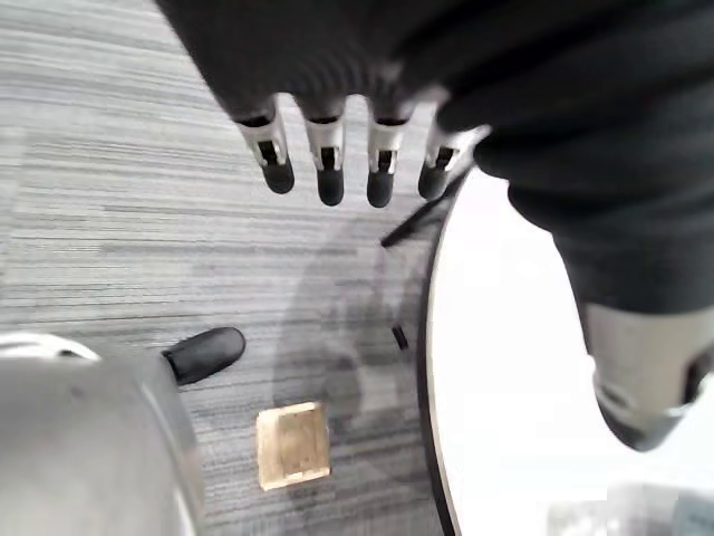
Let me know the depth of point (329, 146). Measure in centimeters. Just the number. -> 14.2
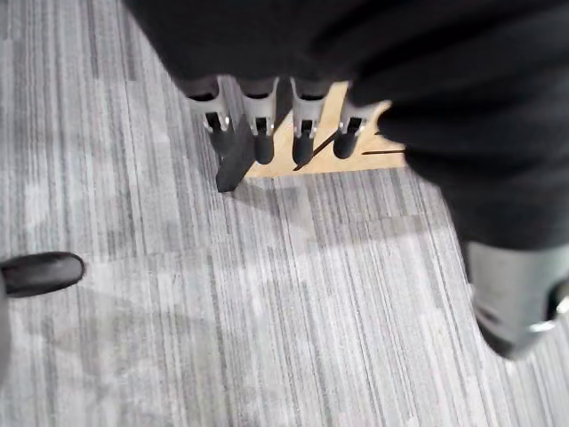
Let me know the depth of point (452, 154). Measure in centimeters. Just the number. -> 6.6
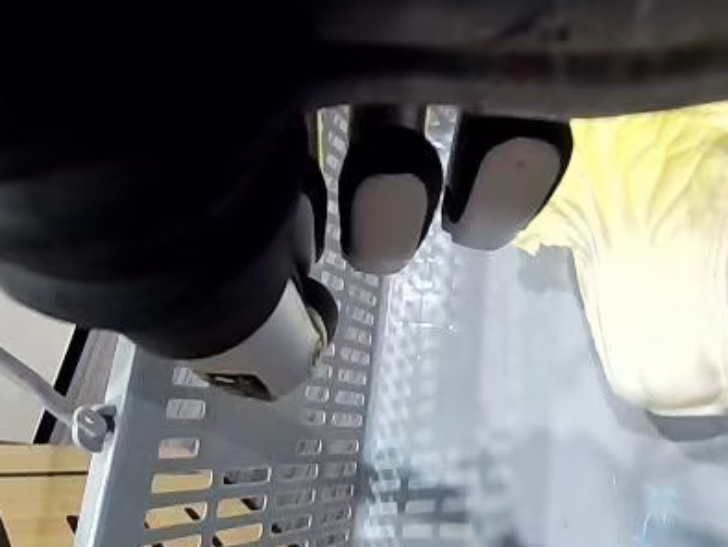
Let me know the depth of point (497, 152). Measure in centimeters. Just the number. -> 9.6
